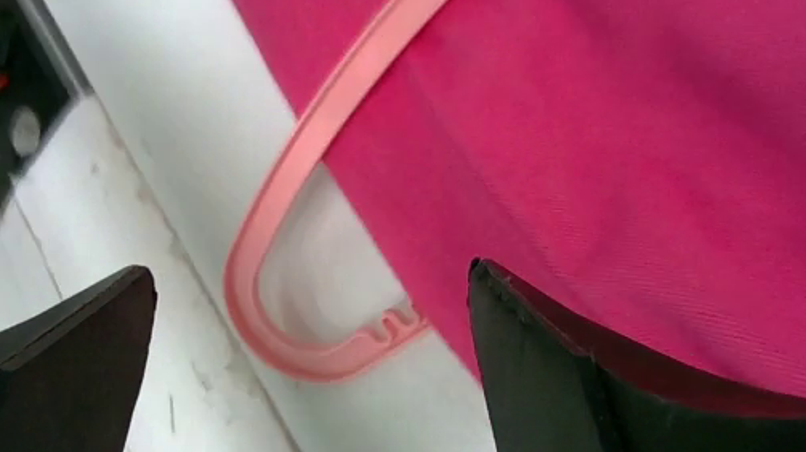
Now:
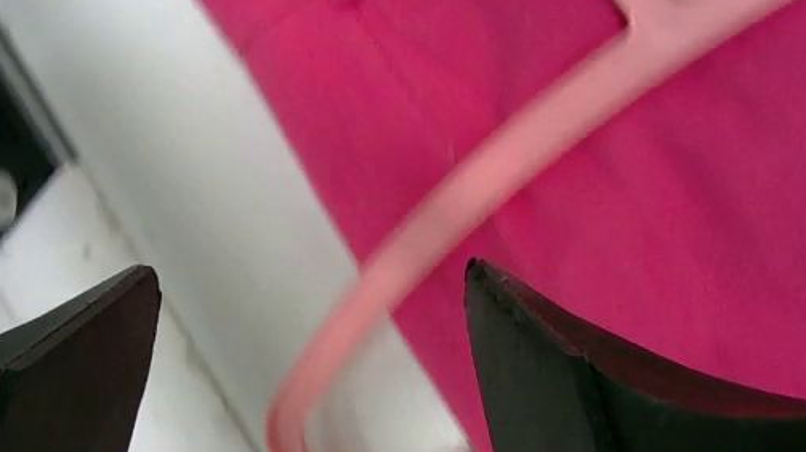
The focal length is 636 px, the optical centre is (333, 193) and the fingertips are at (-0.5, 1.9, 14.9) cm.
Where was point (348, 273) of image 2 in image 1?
[290, 130]
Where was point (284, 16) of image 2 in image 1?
out of view
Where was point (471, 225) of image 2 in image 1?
[387, 64]
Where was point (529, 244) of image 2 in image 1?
[435, 76]
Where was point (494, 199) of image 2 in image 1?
[403, 37]
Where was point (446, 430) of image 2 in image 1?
[382, 277]
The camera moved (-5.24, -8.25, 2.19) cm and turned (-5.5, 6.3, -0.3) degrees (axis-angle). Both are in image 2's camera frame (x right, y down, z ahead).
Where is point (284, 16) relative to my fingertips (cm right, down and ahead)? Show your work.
Same point in image 1: out of view, so can't triangulate
Estimated depth ≈ 24.0 cm
Right of the camera = (x − centre x) × depth / focal length = (284 − 333) × 24.0 / 636 = -1.8 cm
Down from the camera = (y − centre y) × depth / focal length = (16 − 193) × 24.0 / 636 = -6.7 cm
Offset = (right, down, depth) − fingertips = (-1.8, -6.7, 24.0) − (-0.5, 1.9, 14.9) = (-1.3, -8.6, 9.1) cm
Is that point where the fingertips would close? no
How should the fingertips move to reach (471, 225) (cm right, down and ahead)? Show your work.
Same point in image 1: (387, 64)
Lens distortion: small
Corrected for the turn = (387, 64) rotated by (5.5, -6.3, 0.3) degrees = (318, 0)
Parallax in y = 0 − 225 = -225 px
Pixels from centre = 0 − 193 = -193 px
Depth = (focal length × move down − pixels from centre × move ahead) / parallax = (636 × (-8.25) − (-193) × 2.19) / (-225) = (-5247 − (-422.67)) / (-225) = -4824.33 / (-225) = 21.4 cm
Right of the camera = (x − centre x) × depth / focal length = (471 − 333) × 21.4 / 636 = 4.6 cm
Down from the camera = (y − centre y) × depth / focal length = (225 − 193) × 21.4 / 636 = 1.1 cm
Offset = (right, down, depth) − fingertips = (4.6, 1.1, 21.4) − (-0.5, 1.9, 14.9) = (5.1, -0.8, 6.5) cm
Is that point where the fingertips would close? no
